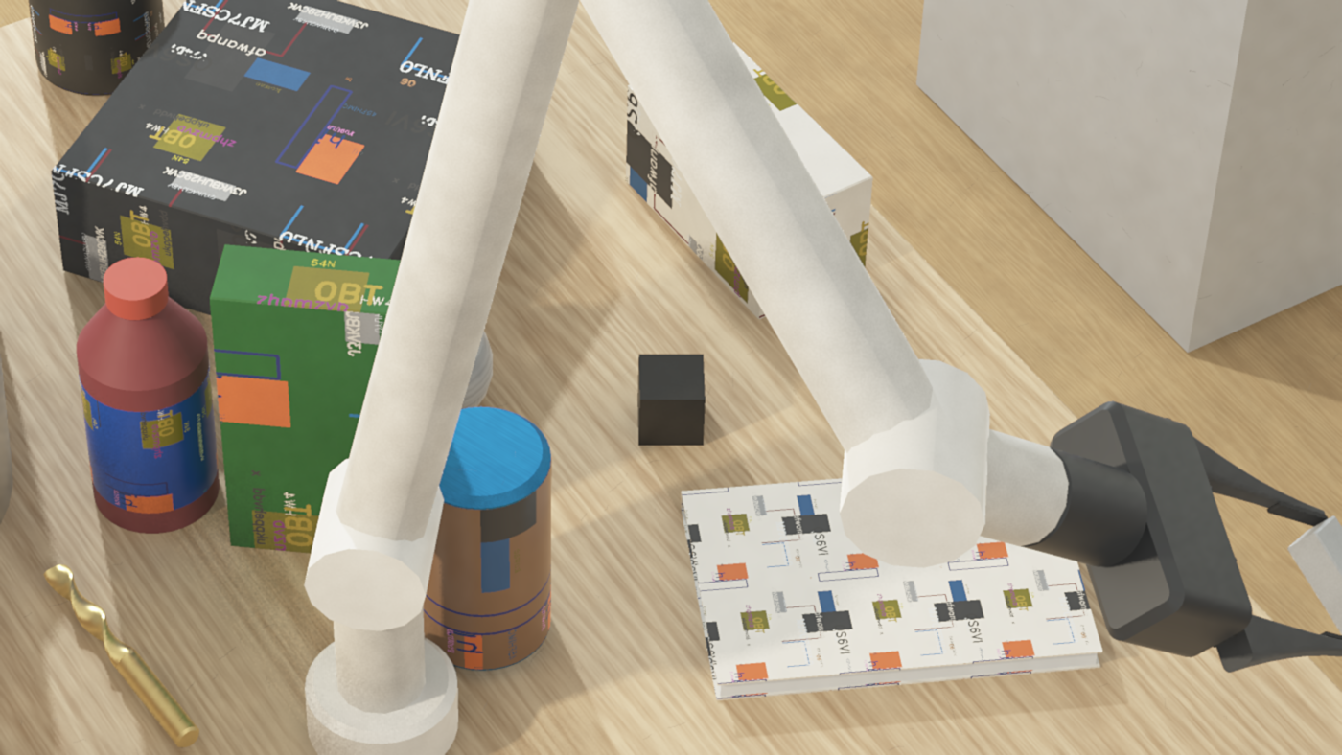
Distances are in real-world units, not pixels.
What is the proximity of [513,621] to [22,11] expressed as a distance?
6.396 ft

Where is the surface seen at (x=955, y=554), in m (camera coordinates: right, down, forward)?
(0.108, 0.067, 1.422)

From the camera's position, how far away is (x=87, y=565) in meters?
1.853

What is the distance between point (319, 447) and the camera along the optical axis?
5.929 ft

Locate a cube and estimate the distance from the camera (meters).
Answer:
[671, 399], 1.899 meters

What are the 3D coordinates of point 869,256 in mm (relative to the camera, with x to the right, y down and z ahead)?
(108, -66, 2028)

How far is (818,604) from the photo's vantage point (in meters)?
1.831

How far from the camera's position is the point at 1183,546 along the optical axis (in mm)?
1514

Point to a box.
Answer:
(256, 141)

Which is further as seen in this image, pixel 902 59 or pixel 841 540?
pixel 902 59

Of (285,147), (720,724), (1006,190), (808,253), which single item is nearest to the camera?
(808,253)

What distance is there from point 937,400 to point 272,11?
0.738 m

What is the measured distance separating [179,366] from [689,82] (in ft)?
1.584

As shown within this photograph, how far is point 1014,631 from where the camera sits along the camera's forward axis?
5.974 ft

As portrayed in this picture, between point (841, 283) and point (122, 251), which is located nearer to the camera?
point (841, 283)

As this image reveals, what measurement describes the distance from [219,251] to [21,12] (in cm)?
172.2

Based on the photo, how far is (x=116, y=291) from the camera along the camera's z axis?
178.3 cm

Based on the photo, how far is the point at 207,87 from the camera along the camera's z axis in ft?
6.568

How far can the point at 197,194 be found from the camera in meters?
1.941
